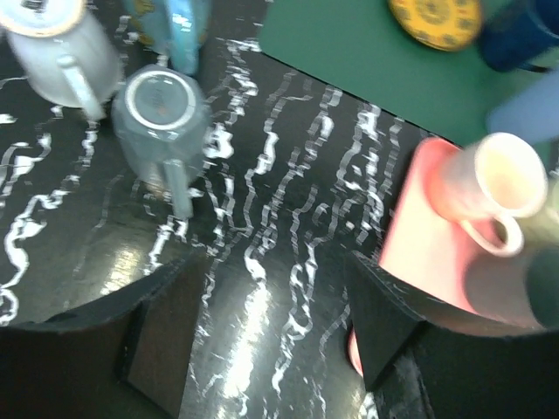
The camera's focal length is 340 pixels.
The white mug handle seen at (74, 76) should sit in the middle of the final image. Adding canvas is not allowed, only trimming: which side, right or left?
A: left
B: right
B

Is the white mug handle lost if only the left half of the frame is kept?
A: no
B: yes
A

